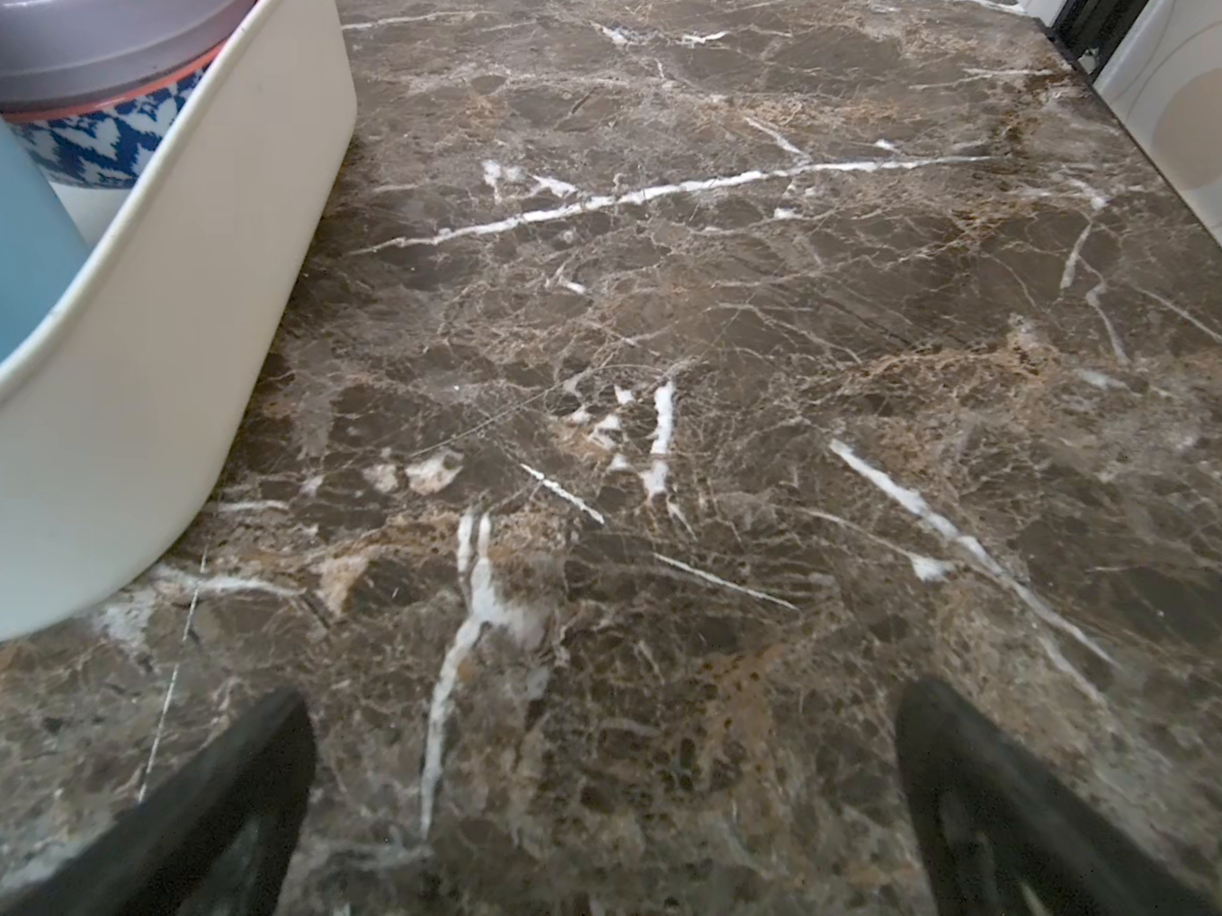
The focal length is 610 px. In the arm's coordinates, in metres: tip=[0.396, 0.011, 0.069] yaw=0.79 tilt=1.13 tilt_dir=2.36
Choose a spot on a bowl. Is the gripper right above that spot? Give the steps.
Bowl: pixel (29, 11)
Spot straight below the gripper: (599, 769)
Gap right in the picture ~ -0.154 m
Gap up in the picture ~ 0.154 m
Picture right, in the arm's axes = (cos(yaw), sin(yaw)) = (cos(0.79), sin(0.79)) = (0.704, 0.710)
Picture up, in the arm's axes = (-sin(yaw), cos(yaw)) = (-0.710, 0.704)
Move = gap right * picture right + gap up * picture up = -0.154 * (0.704, 0.710) + 0.154 * (-0.710, 0.704) = (-0.218, -0.001) m
Target = tip + move = (0.396, 0.011) + (-0.218, -0.001) = (0.178, 0.010) m
Length of the move = sqrt((-0.218)**2 + (-0.001)**2) = 0.218 m
Lined up (within 0.02 m)? 0.218 >= 0.02, so no
